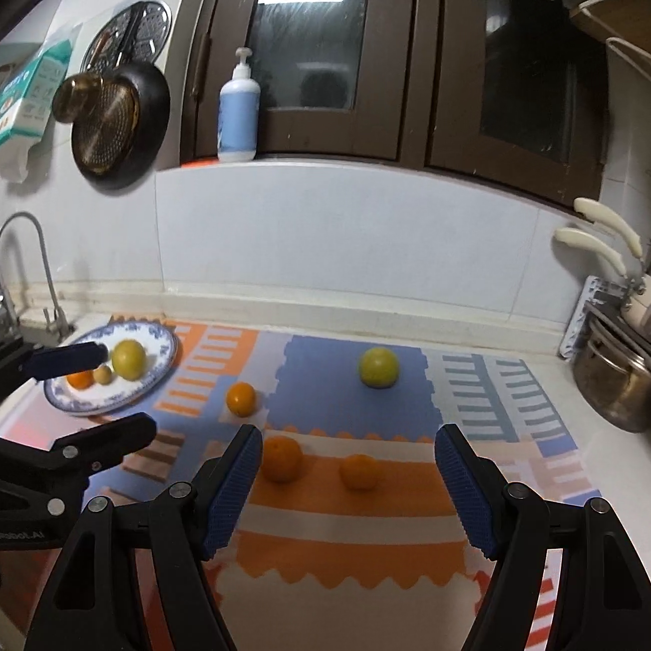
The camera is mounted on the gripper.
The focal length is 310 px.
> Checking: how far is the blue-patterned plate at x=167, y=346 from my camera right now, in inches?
about 14.7 inches
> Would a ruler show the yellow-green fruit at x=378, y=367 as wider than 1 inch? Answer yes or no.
yes
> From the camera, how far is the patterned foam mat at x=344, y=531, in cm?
about 21.0 centimeters
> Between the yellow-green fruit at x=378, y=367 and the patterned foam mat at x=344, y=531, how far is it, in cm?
about 18.7 centimeters
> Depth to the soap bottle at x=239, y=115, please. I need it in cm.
about 32.0 centimeters
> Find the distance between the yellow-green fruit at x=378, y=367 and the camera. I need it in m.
about 0.349 meters
